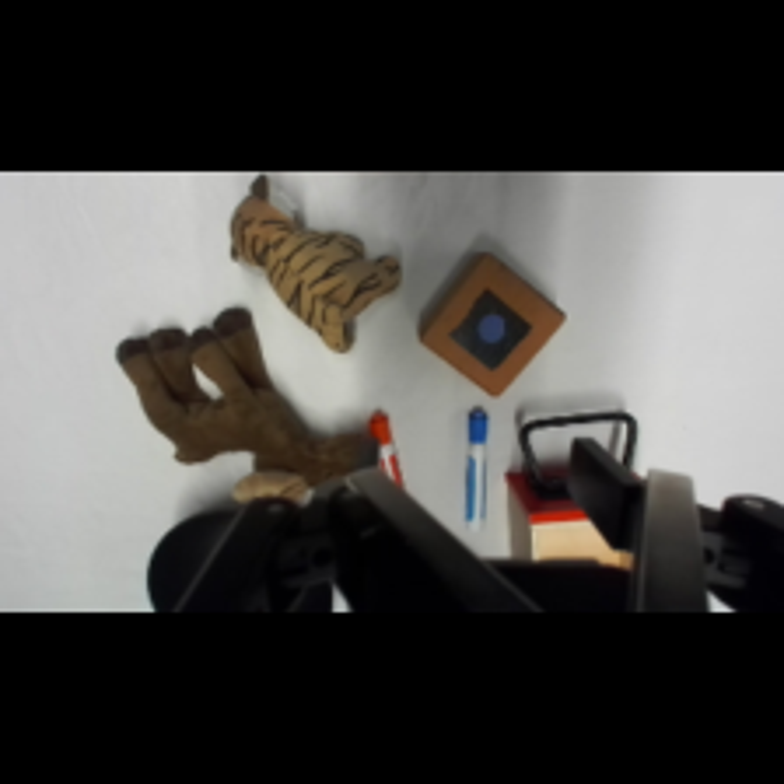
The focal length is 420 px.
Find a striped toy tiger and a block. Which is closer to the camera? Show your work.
Striped toy tiger: at (323, 281), depth ≈ 30.6 cm
Block: at (491, 323), depth ≈ 34.9 cm
Comparison: 30.6 < 34.9
Closer to the camera: striped toy tiger
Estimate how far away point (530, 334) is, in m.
0.35
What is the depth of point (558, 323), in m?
0.35
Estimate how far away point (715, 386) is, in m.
0.40
